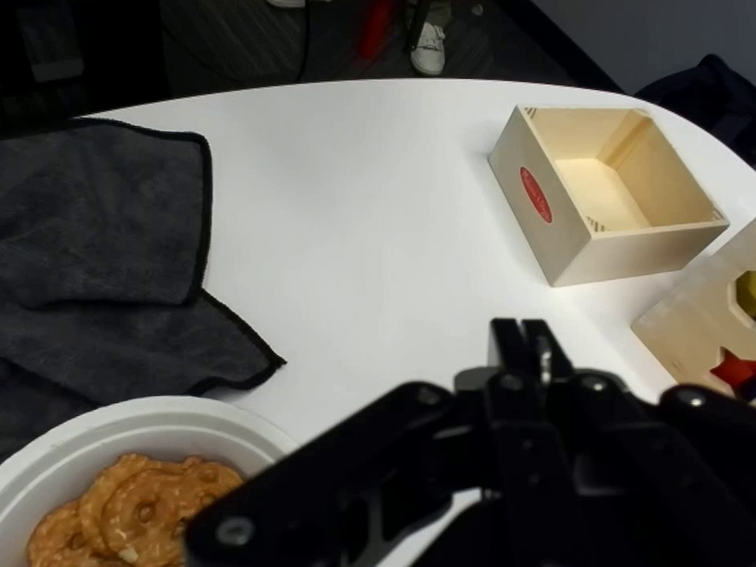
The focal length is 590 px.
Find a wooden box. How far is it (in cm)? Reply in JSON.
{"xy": [619, 218], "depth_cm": 50.3}
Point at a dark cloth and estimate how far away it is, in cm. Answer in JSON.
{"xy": [55, 316], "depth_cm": 31.8}
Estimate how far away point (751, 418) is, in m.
0.11
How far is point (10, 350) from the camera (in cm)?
27.8
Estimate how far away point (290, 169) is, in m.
0.44
